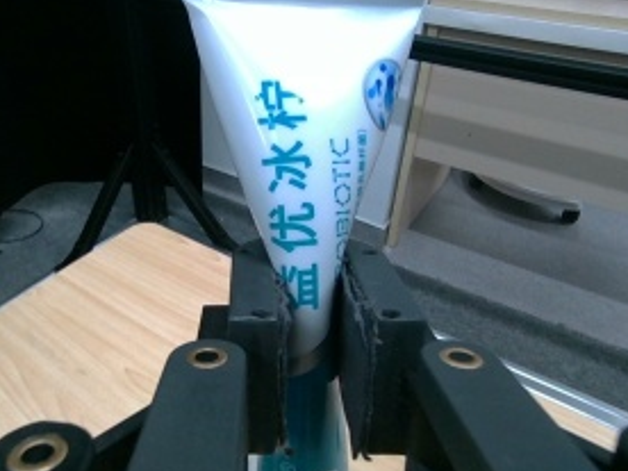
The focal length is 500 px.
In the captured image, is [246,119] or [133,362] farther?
[133,362]

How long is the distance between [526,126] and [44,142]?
1389mm

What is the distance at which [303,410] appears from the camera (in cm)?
9.5

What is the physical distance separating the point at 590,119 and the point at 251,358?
131.5 cm

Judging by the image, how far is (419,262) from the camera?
1562 mm

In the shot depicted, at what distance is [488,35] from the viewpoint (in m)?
1.136

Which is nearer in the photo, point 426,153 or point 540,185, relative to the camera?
point 540,185

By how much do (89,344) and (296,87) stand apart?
429mm

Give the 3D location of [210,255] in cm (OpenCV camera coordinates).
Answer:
(-11.9, 2.4, 55.7)

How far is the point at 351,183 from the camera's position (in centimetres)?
8.7

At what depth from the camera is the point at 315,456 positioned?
0.097 metres

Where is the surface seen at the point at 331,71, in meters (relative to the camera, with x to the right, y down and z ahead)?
(0.003, -0.026, 0.081)

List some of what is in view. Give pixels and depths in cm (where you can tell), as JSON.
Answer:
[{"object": "wooden desk", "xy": [599, 101]}, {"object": "tripod leg", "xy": [144, 189], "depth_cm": 149.1}, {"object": "white toothpaste tube", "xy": [306, 146], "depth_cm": 8.3}]

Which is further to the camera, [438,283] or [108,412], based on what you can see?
[438,283]

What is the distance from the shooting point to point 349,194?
88 mm

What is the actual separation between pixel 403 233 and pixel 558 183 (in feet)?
1.674

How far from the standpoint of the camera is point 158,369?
0.422m

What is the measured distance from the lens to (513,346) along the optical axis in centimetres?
132.3
